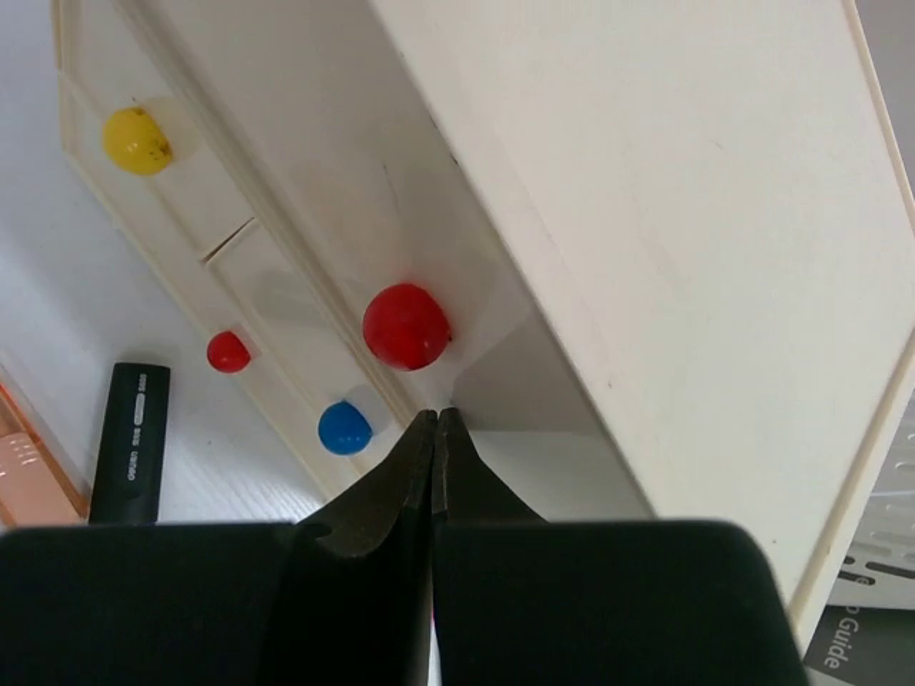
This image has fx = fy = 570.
The physical width of the blue knob @ 345,432 comes out to 1.8 cm.
The estimated width of the red knob @ 405,325 is 1.8 cm.
